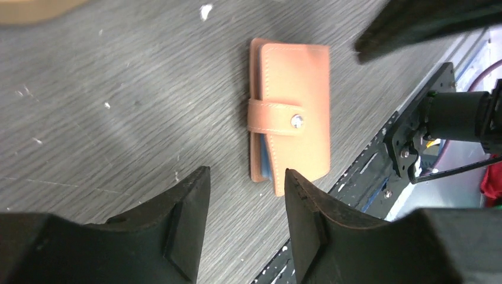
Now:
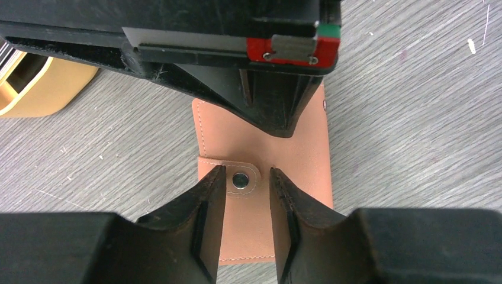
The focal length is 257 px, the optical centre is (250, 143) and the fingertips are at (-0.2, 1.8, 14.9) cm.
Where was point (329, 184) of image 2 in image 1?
[328, 125]
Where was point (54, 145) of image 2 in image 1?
[0, 82]
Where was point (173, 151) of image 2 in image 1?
[209, 98]
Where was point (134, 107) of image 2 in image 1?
[164, 41]
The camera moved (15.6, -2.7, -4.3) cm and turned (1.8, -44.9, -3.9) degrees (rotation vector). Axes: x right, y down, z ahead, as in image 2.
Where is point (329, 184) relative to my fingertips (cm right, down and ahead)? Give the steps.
In image 1: (328, 125)
Lens distortion: small
With the camera's turn undone = (328, 125) rotated by (-1.8, 44.9, 3.9) degrees = (731, 142)
Disparity in x = 731 - 329 = 402 px
Pixels from centre = 731 - 250 = 481 px
Depth = (focal length * move right - pixels from centre * move ahead) / disparity = (257 * 15.6 - 481 * (-4.3)) / 402 = (4009.2 - (-2068.3)) / 402 = 6077.5 / 402 = 15.1 cm
Right of the camera = (x - centre x) * depth / focal length = (329 - 250) * 15.1 / 257 = 4.6 cm
Down from the camera = (y - centre y) * depth / focal length = (184 - 143) * 15.1 / 257 = 2.4 cm
Offset = (right, down, depth) - fingertips = (4.6, 2.4, 15.1) - (-0.2, 1.8, 14.9) = (4.8, 0.6, 0.2) cm
Between the fingers? maybe
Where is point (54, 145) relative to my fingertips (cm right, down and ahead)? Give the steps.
In image 1: (0, 82)
Lens distortion: small
With the camera's turn undone = (0, 82) rotated by (-1.8, 44.9, 3.9) degrees = (256, 100)
Disparity in x = 256 - 54 = 202 px
Pixels from centre = 256 - 250 = 6 px
Depth = (focal length * move right - pixels from centre * move ahead) / disparity = (257 * 15.6 - 6 * (-4.3)) / 202 = (4009.2 - (-25.8)) / 202 = 4035 / 202 = 20.0 cm
Right of the camera ~ -15.5 cm
Down from the camera ~ 0.2 cm
Offset = (right, down, depth) - fingertips = (-15.5, 0.2, 20.0) - (-0.2, 1.8, 14.9) = (-15.3, -1.6, 5.1) cm
Between the fingers? no
